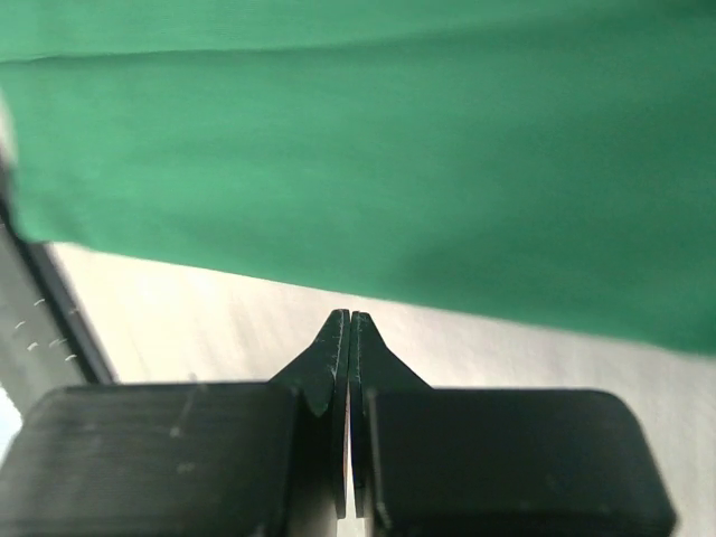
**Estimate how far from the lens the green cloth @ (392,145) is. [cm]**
15.9 cm.

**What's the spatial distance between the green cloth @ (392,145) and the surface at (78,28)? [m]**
0.157 m.

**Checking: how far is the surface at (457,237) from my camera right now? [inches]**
6.4 in.

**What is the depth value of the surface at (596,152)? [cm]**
13.6 cm.

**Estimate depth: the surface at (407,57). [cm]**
14.6 cm.

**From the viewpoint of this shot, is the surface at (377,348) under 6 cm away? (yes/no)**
No.

